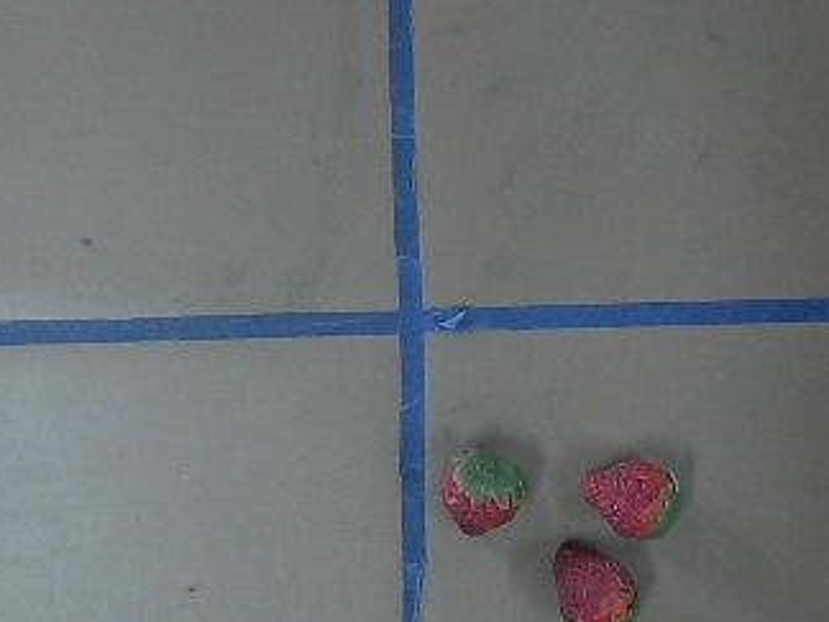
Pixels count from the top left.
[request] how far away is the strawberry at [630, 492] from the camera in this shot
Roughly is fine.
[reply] 18 inches
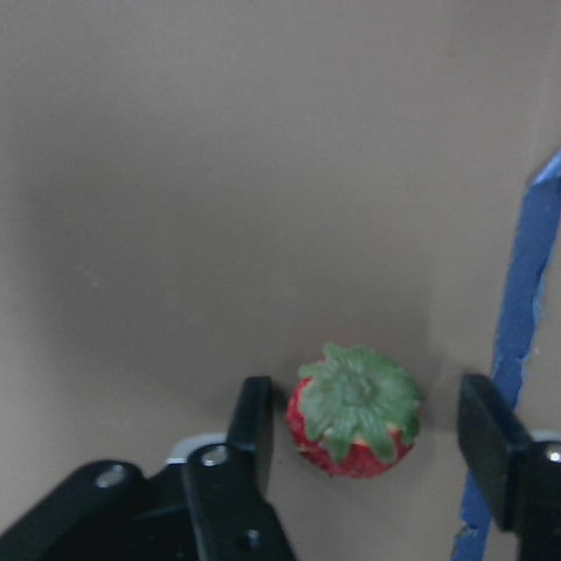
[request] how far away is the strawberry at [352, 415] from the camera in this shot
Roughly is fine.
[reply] 5 inches
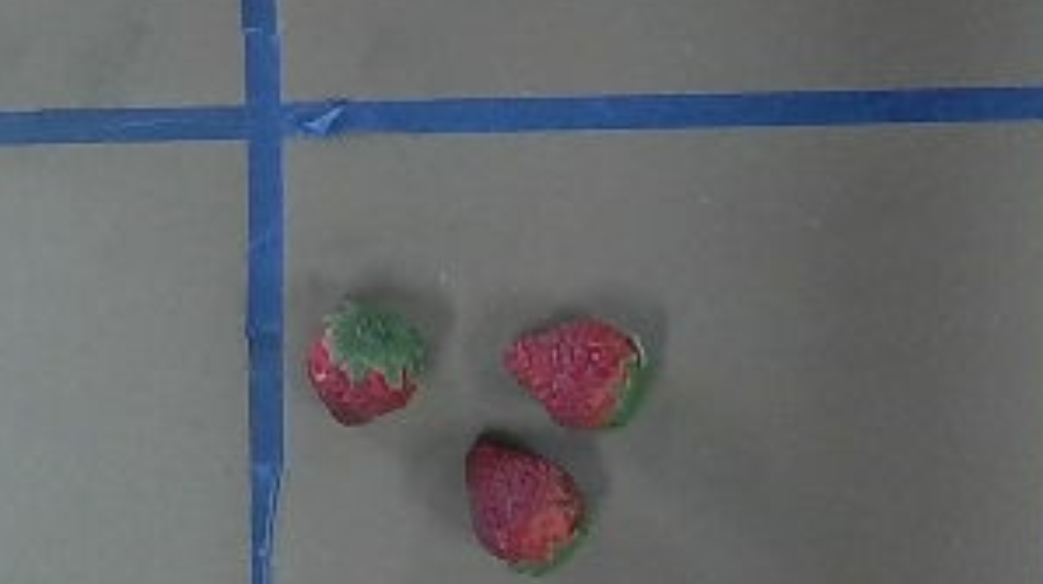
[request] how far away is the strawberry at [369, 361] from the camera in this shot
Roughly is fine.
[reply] 18 inches
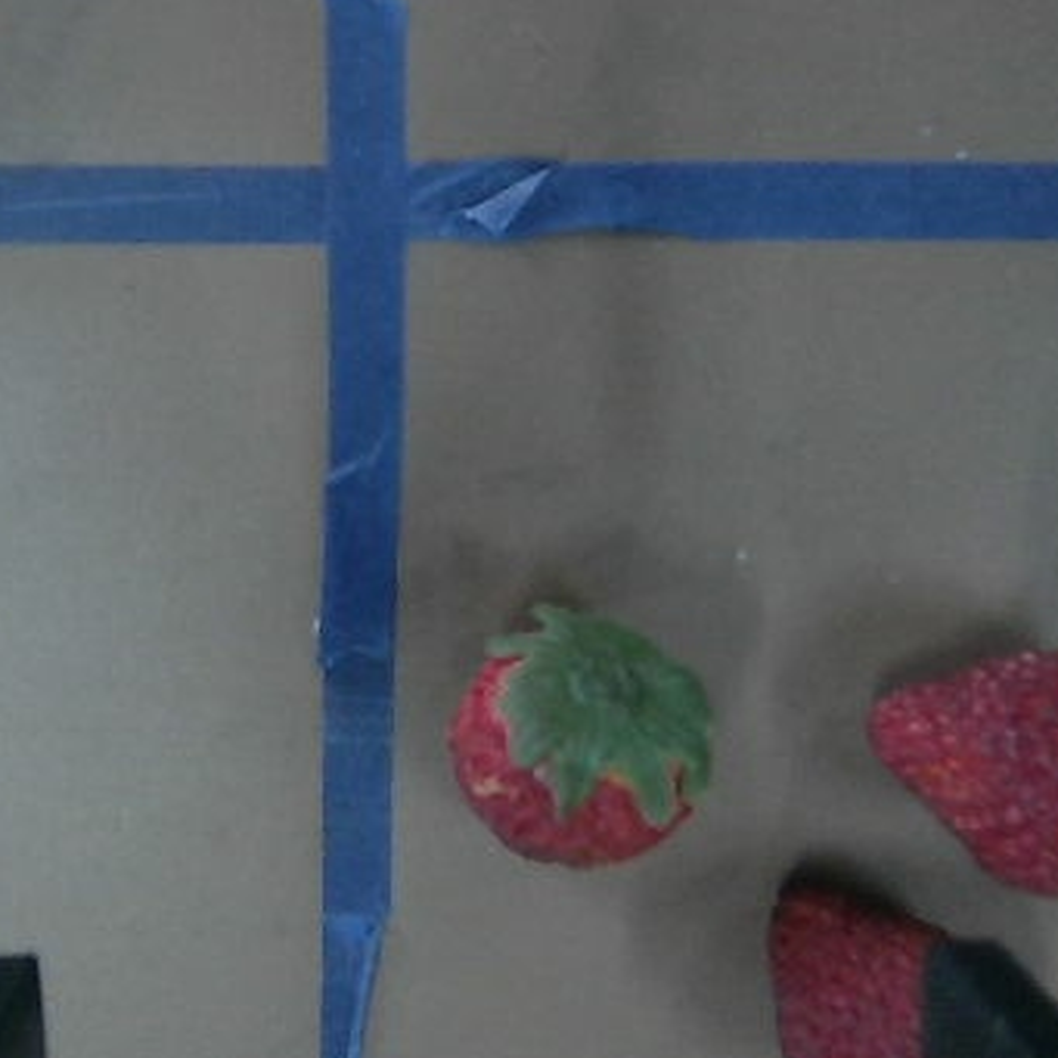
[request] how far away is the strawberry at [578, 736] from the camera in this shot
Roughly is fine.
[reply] 7 inches
